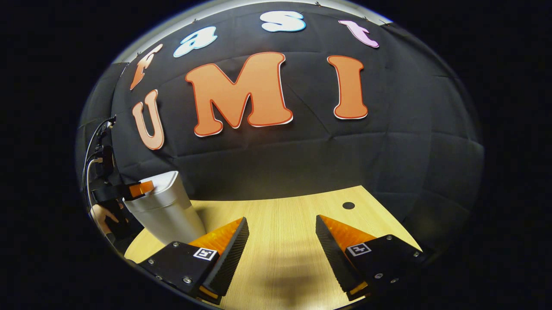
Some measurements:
Checking: how far is the garbage bin at pixel 166,210 from my camera right now (millimeters)? Just the number.
248

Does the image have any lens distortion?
Yes, it has strong fisheye distortion with black around the round view.

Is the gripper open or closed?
Open

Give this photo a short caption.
Robot gripper facing a "Fast UMI" sign

